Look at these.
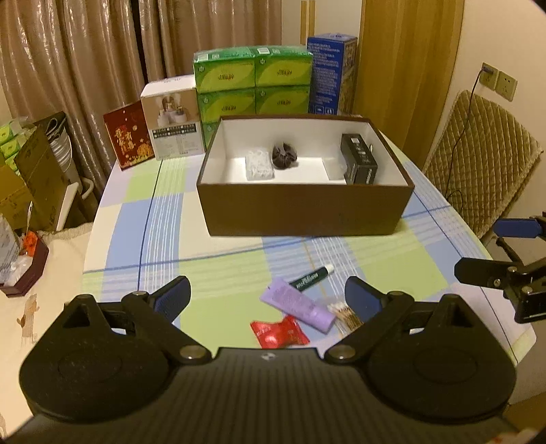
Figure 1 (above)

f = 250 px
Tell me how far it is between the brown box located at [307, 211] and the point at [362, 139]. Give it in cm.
25.3

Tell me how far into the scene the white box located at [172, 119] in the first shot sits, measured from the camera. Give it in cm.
53.4

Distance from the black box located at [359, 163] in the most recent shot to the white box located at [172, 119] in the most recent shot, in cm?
42.4

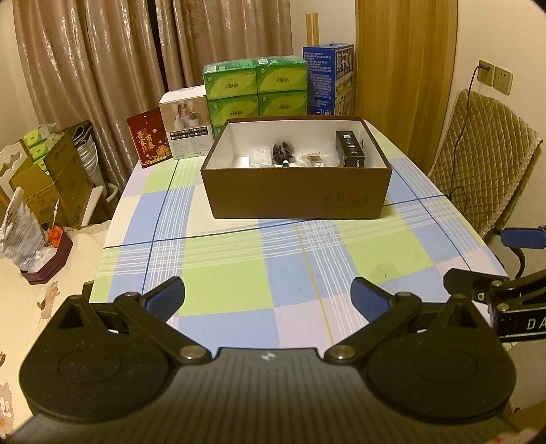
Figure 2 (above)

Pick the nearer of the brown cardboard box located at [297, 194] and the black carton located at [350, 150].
brown cardboard box

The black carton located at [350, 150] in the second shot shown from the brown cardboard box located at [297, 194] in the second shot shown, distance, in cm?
18.2

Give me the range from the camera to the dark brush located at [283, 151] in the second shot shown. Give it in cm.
63.1

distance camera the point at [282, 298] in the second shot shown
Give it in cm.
37.6

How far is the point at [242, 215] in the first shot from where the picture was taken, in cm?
40.2

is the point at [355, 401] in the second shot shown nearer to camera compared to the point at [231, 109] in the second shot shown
yes

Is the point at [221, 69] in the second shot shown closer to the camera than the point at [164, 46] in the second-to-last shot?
yes

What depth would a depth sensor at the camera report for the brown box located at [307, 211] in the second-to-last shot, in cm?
39.6

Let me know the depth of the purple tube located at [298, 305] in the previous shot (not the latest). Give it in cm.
33.3

